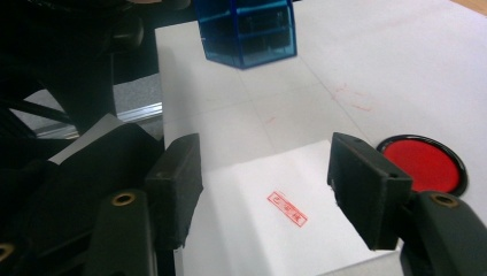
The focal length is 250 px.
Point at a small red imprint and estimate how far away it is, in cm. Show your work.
Position in the image: (286, 207)
Edge pixels: (271, 194), (304, 223)
Size in the image = √((304 − 271)² + (223 − 194)²) = 44 px
True size ≈ 3.5 cm
Distance = focal length × true size ÷ size in the image = 250 × 3.5 ÷ 44 = 19.9 cm
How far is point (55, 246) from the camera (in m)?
0.205
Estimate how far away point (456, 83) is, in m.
0.288
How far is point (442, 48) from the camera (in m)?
0.335
